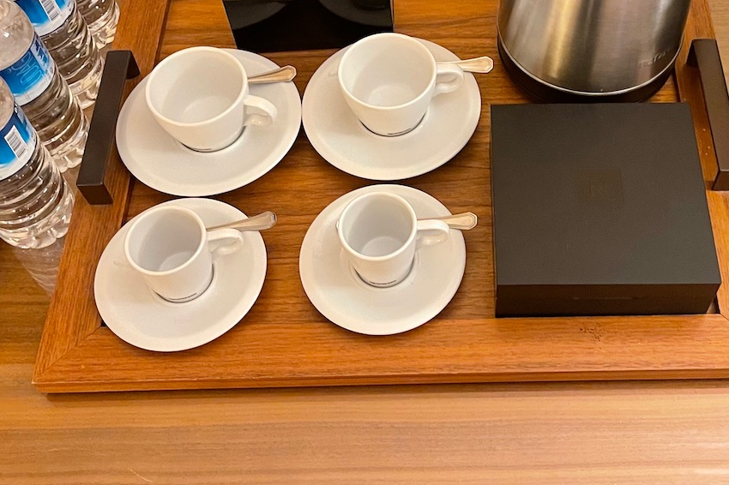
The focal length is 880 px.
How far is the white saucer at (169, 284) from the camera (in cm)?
69.4
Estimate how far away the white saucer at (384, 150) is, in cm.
77.3
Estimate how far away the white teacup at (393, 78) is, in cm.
78.8
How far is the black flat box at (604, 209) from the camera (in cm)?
67.7
